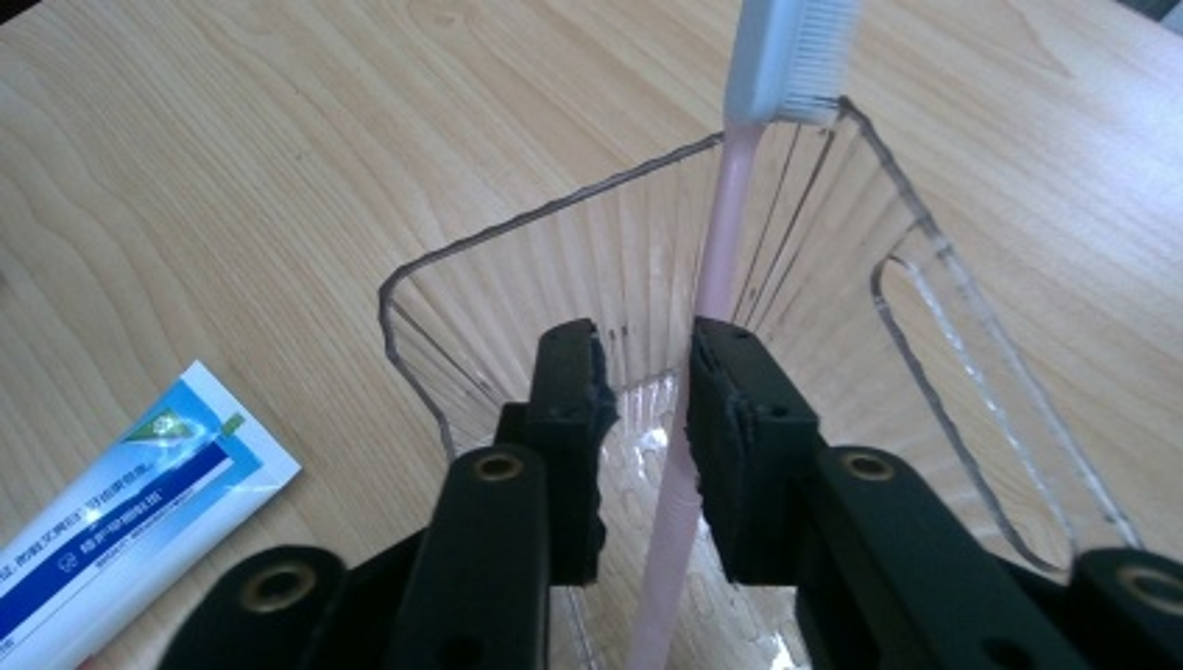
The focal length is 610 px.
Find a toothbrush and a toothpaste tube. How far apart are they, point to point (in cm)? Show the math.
Toothbrush: at (793, 34), depth ≈ 8.7 cm
Toothpaste tube: at (193, 467), depth ≈ 19.6 cm
Difference in the image plane ≈ 18.0 cm
Depth difference = 19.6 − 8.7 = 10.9 cm
Total distance = √(difference in the image plane² + depth difference²) = √(18.0² + 10.9²) = 21.0 cm
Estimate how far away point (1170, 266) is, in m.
0.21
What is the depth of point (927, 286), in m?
0.21
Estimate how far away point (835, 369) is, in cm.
20.4
